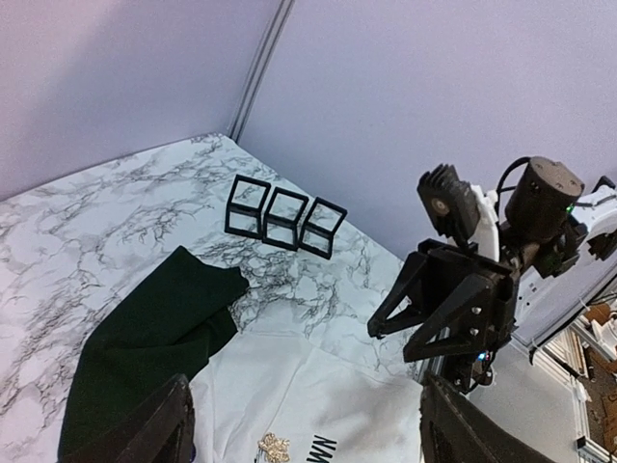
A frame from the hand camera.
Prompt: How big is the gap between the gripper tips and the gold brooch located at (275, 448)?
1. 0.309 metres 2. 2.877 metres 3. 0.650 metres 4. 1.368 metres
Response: 1

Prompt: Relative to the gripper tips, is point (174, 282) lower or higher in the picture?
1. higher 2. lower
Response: 1

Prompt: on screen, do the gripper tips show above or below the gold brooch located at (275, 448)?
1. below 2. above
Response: 2

